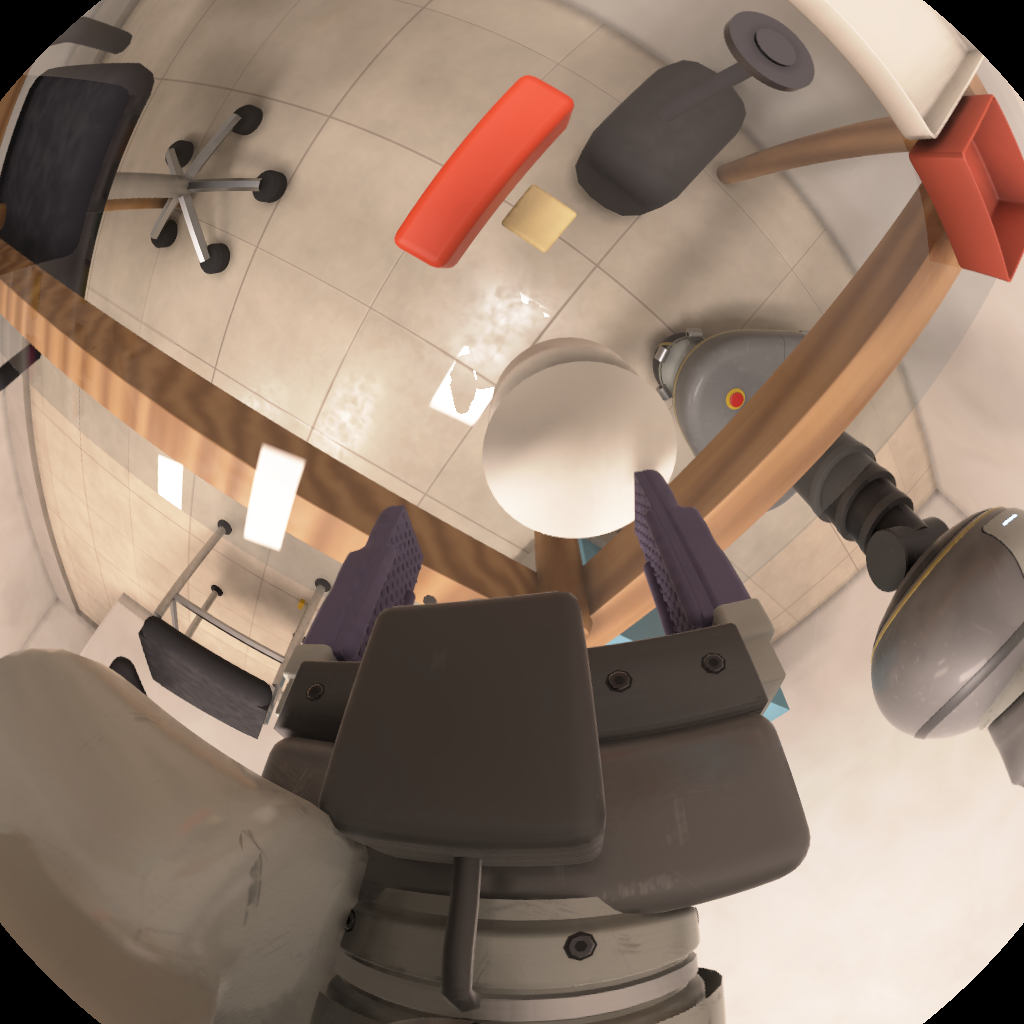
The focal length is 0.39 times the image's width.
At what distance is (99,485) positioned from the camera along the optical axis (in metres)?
1.160

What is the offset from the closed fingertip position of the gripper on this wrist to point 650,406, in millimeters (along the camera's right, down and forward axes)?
(56, -48, 1)

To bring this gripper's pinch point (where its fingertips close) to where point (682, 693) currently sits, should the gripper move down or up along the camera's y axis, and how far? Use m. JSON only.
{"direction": "down", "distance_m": 0.029}

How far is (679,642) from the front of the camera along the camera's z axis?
67mm

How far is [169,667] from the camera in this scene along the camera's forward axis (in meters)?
0.897

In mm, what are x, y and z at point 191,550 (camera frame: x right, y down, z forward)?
(-1429, 172, 1356)

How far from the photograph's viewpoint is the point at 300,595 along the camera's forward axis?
1468 mm

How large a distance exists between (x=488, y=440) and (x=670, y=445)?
0.272 ft

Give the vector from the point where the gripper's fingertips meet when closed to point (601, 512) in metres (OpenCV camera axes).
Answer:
(0.040, -0.002, 0.033)

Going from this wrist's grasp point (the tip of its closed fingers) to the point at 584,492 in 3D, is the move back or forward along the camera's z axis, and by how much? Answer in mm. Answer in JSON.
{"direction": "forward", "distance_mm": 27}

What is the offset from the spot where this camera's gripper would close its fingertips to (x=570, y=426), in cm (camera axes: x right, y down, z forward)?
(2.1, -3.9, 0.8)

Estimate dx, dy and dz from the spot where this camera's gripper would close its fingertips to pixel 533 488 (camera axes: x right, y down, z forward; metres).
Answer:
(0.006, -0.013, 0.026)

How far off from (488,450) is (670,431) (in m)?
0.082

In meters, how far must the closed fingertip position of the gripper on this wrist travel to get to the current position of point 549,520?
0.039

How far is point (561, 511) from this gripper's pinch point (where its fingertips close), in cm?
3.9

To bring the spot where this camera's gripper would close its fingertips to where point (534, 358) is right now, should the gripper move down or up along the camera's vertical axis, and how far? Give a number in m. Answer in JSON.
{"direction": "up", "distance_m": 0.077}

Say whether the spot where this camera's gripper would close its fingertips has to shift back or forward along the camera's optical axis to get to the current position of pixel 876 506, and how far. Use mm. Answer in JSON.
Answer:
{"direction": "forward", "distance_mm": 258}

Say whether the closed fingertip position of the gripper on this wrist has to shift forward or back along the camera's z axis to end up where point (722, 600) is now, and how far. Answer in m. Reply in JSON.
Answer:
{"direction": "back", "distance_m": 0.074}

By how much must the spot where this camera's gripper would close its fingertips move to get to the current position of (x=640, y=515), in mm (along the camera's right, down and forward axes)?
(43, -1, -17)

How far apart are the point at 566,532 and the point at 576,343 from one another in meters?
0.096
